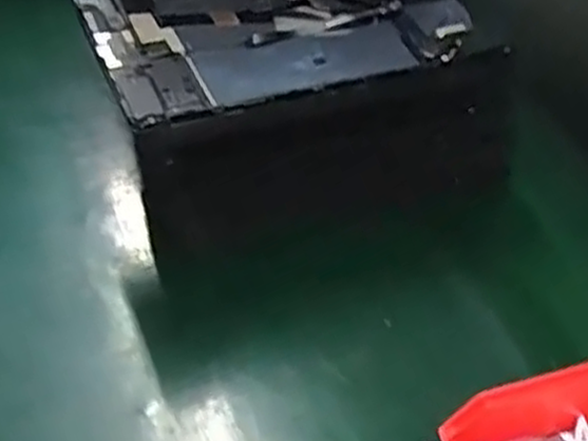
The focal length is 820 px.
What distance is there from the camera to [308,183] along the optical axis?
52.0 centimetres

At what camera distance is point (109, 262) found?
0.532 meters

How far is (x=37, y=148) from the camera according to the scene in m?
0.631

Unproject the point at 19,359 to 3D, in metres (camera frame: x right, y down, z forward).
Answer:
(-0.157, 0.080, 0.475)

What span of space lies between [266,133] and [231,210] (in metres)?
0.067

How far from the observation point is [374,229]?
583 mm

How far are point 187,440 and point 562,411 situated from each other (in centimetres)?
19.8

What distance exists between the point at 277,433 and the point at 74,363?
4.90 inches

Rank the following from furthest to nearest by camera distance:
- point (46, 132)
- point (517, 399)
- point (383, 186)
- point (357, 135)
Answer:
1. point (46, 132)
2. point (383, 186)
3. point (357, 135)
4. point (517, 399)

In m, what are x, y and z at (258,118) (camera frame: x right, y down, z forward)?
(-0.019, -0.056, 0.457)

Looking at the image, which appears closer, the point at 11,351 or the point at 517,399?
the point at 517,399

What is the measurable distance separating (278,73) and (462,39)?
0.119 m

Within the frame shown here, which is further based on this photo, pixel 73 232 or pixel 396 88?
pixel 73 232

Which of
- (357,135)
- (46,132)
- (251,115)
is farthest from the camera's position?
(46,132)

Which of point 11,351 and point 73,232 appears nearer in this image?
point 11,351

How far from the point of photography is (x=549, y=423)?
16.08 inches

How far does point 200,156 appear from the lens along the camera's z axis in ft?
1.525

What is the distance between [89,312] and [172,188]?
9.1 centimetres

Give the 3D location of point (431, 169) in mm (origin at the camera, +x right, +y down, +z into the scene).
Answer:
(94, -35, 556)

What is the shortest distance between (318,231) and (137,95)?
0.169m

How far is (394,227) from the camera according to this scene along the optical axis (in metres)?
0.590

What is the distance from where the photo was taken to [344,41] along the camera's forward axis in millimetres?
505

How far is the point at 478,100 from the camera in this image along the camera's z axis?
523 mm
